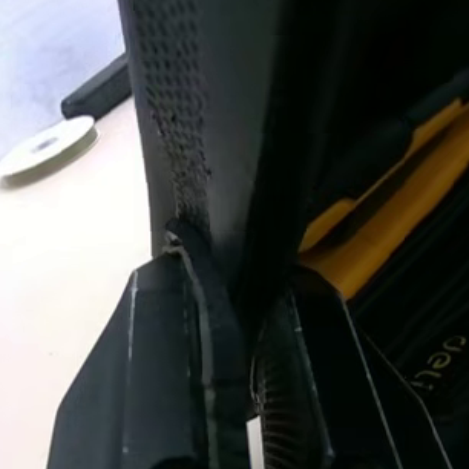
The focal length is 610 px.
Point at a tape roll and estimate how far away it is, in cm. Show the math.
Pixel: (52, 147)
Endpoints: (0, 175), (94, 128)
Size in pixels = sqrt((94 - 0)^2 + (175 - 128)^2) = 105 px
Physical size ≈ 10.3 cm
Distance from the camera = focal length * physical size / size in pixels = 610 * 10.3 / 105 = 59.8 cm
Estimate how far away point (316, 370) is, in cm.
6.4
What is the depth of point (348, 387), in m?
0.063
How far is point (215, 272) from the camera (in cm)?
7.3
